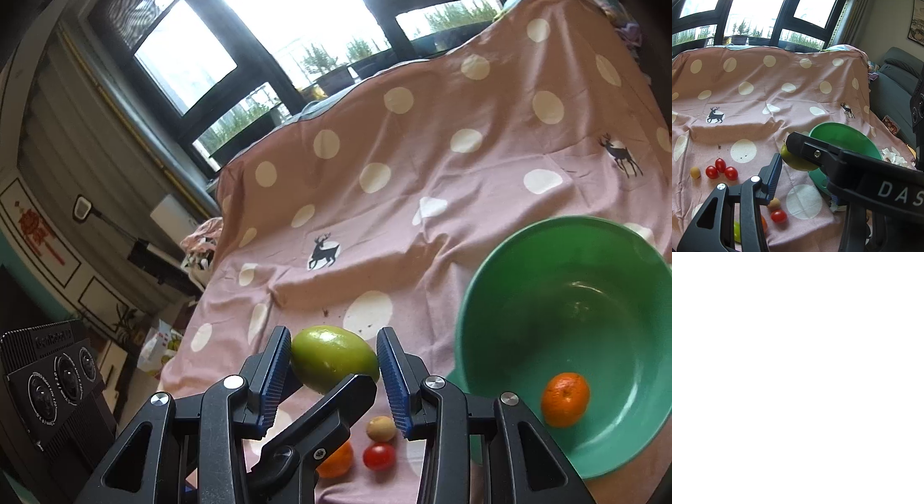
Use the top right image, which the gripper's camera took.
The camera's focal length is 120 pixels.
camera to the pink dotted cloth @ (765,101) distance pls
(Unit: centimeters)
44.6 centimeters.
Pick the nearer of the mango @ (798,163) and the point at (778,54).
The mango @ (798,163).
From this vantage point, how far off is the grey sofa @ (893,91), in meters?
0.604 meters.
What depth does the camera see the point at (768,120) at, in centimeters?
32.1 centimeters.
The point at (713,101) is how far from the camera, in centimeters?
36.8 centimeters.
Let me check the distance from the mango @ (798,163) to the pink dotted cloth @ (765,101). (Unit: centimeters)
38.5 centimeters.
